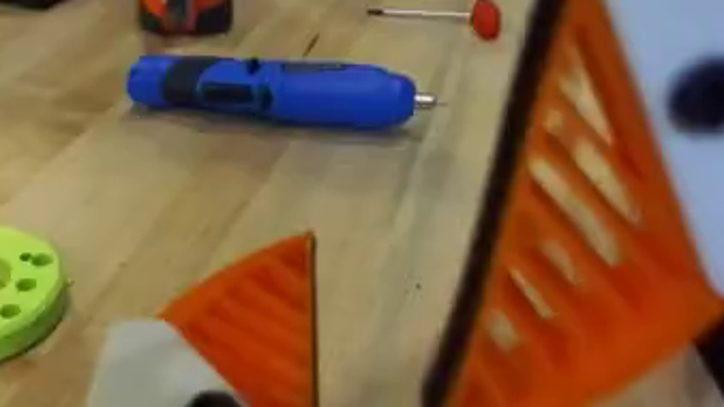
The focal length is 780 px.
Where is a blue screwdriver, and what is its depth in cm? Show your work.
Location: (315, 95)
Endpoints: (127, 83), (435, 100)
Size in the image = √((435 − 127)² + (100 − 83)²) = 308 px
Actual size ≈ 23.2 cm
Depth = focal length × actual size / size in the image = 780 × 23.2 / 308 = 58.8 cm
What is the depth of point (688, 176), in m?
0.120
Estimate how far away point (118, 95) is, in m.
0.587
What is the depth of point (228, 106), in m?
0.550
